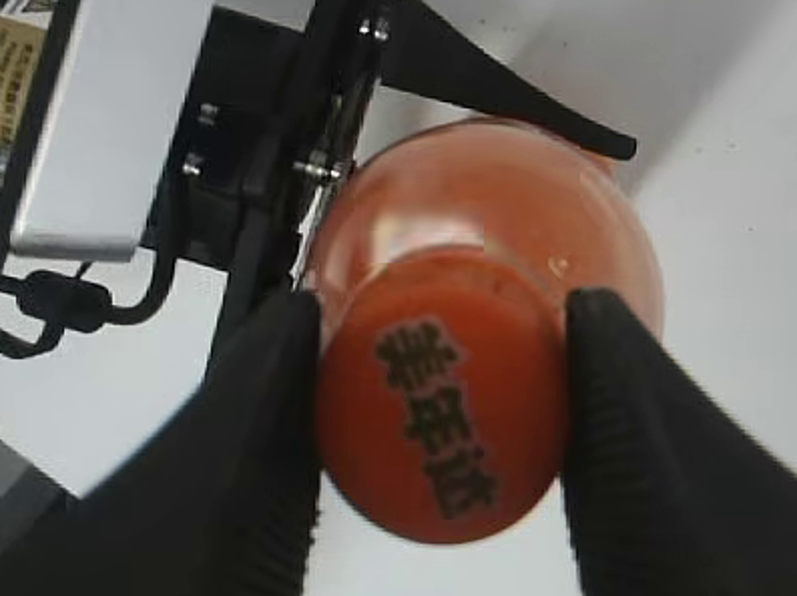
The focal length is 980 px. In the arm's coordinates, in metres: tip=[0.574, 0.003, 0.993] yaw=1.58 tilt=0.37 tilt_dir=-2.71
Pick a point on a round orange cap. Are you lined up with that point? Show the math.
Round orange cap: at (442, 420)
Spot straight below the gripper: (447, 367)
Error right in the image ≈ 0.002 m
Error up in the image ≈ -0.001 m
Image right, in the arm's axes = (cos(yaw), sin(yaw)) = (cos(1.58), sin(1.58)) = (-0.009, 1.000)
Image up, in the arm's axes = (-sin(yaw), cos(yaw)) = (-1.000, -0.009)
Move = error right · image right + error up · image up = 0.002 · (-0.009, 1.000) + (-0.001) · (-1.000, -0.009) = (0.001, 0.002) m
New position = tip + move = (0.574, 0.003) + (0.001, 0.002) = (0.575, 0.005) m
Length of the move = √(0.001² + 0.002²) = 0.002 m
Lined up (within 0.02 m)? 0.002 < 0.02, so yes
